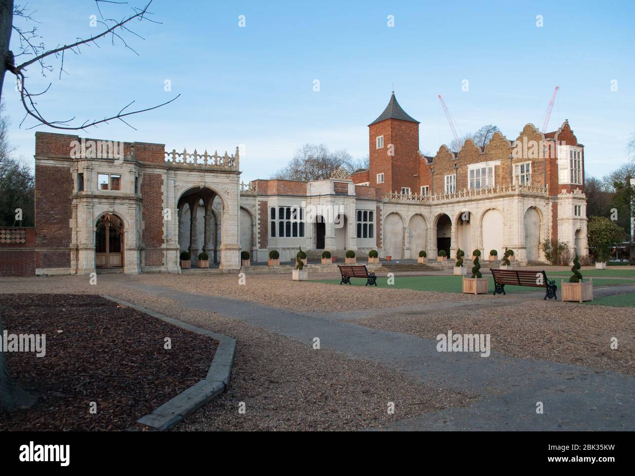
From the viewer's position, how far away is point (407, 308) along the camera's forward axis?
1321cm

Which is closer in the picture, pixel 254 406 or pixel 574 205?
pixel 254 406

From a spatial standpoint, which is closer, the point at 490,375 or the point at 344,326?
the point at 490,375

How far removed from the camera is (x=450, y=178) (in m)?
47.6

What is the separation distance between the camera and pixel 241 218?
38493 millimetres

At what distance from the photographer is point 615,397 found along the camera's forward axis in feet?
18.1

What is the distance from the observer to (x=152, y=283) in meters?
20.9

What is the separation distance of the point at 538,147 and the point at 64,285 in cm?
3763

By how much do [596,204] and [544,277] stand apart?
166 ft

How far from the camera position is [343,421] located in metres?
4.79

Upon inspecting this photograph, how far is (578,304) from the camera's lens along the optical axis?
13.6 meters

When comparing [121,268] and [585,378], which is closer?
[585,378]

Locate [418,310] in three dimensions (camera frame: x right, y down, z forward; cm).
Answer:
(280, 199, 1278)

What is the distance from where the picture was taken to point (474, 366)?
22.9ft

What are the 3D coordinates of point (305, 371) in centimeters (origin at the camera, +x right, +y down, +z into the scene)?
(-18, 193, 672)

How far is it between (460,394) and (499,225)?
37.1m

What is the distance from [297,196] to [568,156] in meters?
23.2

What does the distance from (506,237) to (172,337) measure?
116 ft

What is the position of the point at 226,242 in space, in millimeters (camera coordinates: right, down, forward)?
(-5794, 270, 29478)

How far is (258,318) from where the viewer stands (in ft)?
37.3

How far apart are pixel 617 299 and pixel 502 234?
25351 mm

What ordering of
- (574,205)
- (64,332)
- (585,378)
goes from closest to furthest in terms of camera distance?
1. (585,378)
2. (64,332)
3. (574,205)

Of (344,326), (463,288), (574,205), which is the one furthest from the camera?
(574,205)
